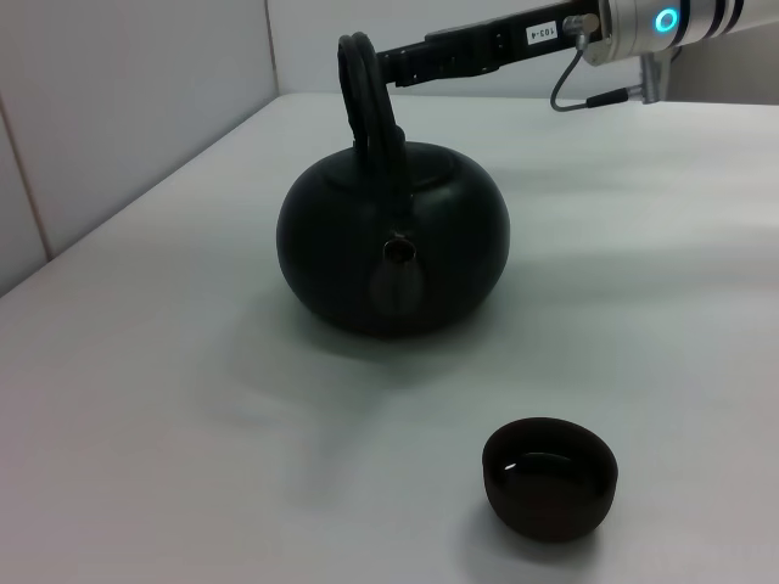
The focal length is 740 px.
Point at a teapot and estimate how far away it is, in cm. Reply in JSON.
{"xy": [391, 251], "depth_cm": 36.2}
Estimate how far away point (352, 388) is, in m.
0.38
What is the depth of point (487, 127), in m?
0.71
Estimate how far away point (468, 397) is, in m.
0.37
